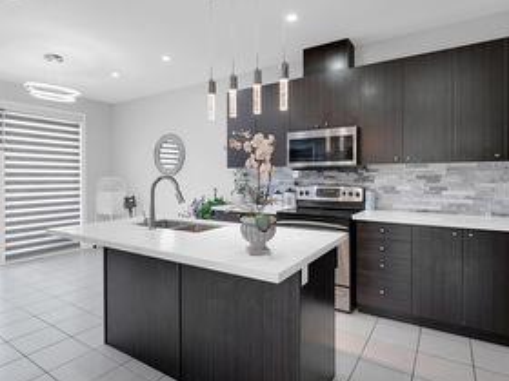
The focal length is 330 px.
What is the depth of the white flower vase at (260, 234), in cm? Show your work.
Edge pixels: (259, 212), (259, 255)
True size ~ 22.4 cm
Apparent size = 255 - 212 = 43 px
Depth = focal length * true size / apparent size = 330 * 22.4 / 43 = 171.9 cm
